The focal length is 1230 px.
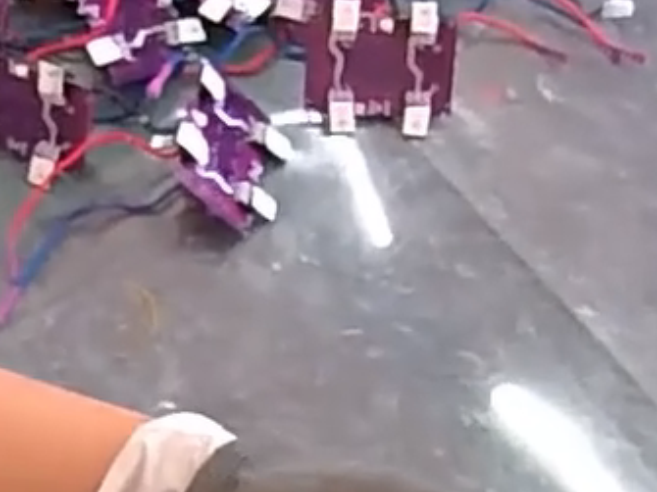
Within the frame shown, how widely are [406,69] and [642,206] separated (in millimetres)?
178

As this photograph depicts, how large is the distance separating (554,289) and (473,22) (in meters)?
0.23

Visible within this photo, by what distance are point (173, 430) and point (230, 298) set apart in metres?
0.39

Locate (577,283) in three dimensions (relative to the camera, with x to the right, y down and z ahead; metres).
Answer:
(0.154, 0.023, 0.770)

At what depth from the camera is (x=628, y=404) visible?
0.73 meters

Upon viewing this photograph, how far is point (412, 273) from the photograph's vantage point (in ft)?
2.53

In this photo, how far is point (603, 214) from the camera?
0.80 metres

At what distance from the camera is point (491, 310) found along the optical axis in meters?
0.76

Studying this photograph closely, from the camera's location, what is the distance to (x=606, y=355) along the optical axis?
0.75m

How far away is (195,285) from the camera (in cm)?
75.7

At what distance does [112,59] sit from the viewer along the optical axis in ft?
2.68

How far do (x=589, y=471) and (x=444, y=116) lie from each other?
26.9 centimetres

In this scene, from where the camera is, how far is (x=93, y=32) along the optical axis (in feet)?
2.67

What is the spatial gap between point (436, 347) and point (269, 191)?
0.15 metres

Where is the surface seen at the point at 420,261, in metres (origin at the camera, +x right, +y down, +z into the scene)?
(0.058, 0.010, 0.778)

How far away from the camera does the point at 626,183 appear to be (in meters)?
0.81

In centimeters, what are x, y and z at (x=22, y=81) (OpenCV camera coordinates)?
(-19.1, -10.3, 77.1)

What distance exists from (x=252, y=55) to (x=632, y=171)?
27.2cm
